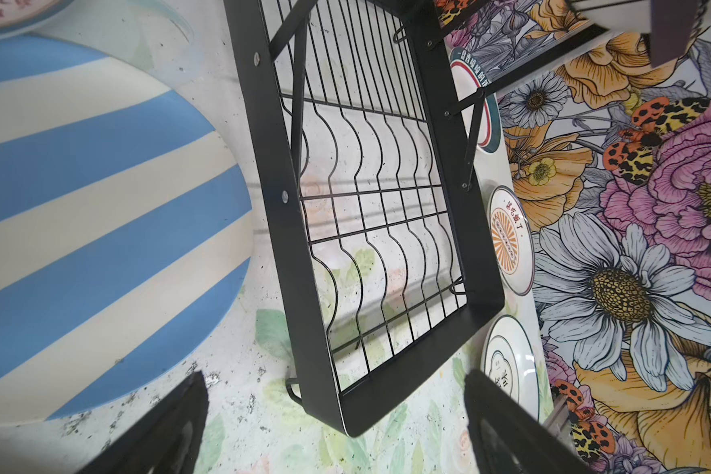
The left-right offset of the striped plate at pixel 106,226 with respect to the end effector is 0.143 m left.
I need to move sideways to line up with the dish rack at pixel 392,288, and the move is 0.066 m right.
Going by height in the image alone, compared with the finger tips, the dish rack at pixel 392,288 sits higher.
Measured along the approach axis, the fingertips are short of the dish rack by 0.195 m.
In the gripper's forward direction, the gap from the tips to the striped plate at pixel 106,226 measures 0.094 m.
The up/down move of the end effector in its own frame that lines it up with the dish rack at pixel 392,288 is 0.108 m down.
